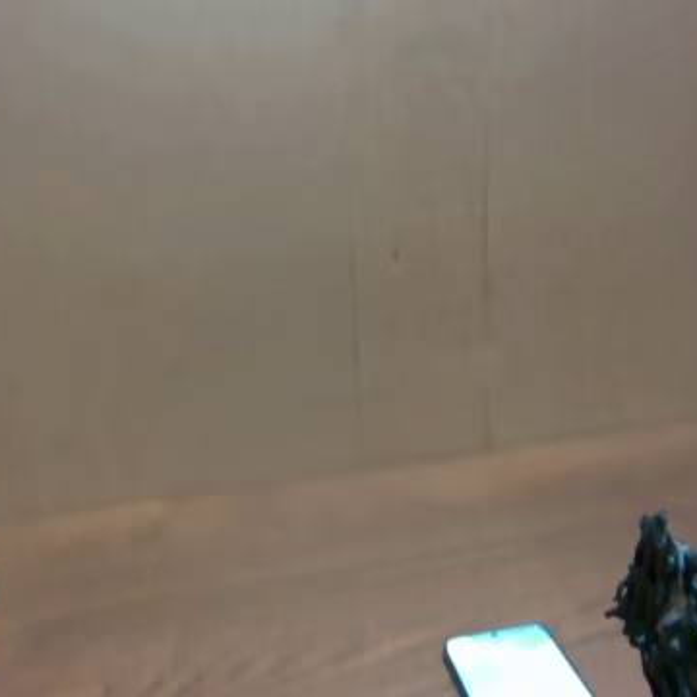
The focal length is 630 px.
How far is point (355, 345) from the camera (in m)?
0.671
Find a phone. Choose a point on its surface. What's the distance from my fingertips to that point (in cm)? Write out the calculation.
Where the fingertips would meet: pixel (282, 572), depth: about 9.5 cm
Phone: pixel (508, 661), depth: about 41.7 cm
Forward = object depth - fingertip depth = 41.7 - 9.5 = 32.2 cm
Right of the fingertips: about 14.7 cm
Down from the fingertips: about 17.4 cm
Distance = sqrt(forward^2 + right^2 + down^2) = sqrt(32.2^2 + 14.7^2 + 17.4^2) = 39.4 cm
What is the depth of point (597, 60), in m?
0.624
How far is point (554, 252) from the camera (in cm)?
67.1
